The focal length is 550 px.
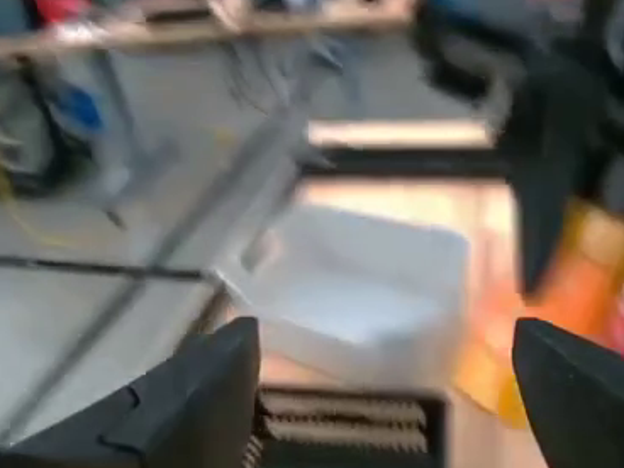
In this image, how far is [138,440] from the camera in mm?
61

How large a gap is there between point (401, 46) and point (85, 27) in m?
2.379

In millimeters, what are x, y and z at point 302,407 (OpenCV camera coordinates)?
(-6, 127, 397)

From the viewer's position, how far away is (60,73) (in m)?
3.008

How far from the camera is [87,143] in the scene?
3.166 metres

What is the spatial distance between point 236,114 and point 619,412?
11.954ft

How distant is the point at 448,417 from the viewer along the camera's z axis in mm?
355

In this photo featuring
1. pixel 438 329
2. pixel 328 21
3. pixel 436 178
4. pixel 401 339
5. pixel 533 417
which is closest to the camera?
pixel 533 417

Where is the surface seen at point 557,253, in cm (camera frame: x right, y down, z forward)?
(8.8, 0.7, 19.2)

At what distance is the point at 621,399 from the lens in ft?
0.227

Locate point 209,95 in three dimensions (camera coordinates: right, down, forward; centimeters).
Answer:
(-71.3, -96.7, 392.3)

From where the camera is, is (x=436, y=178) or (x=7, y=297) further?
(x=7, y=297)

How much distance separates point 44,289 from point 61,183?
97.6 cm

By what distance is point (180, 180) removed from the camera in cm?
286.9

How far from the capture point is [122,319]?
6.439 feet

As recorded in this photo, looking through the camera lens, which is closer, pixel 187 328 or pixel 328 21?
pixel 187 328

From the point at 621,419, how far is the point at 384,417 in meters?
0.331

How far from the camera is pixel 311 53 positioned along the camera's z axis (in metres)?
4.111

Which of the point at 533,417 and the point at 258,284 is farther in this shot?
the point at 258,284

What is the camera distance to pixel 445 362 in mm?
460

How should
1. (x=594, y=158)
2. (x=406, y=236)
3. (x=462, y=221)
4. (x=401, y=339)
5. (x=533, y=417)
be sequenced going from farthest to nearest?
(x=462, y=221)
(x=406, y=236)
(x=401, y=339)
(x=594, y=158)
(x=533, y=417)

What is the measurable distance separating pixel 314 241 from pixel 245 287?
10.2 cm

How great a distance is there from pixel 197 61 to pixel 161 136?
4.953 ft
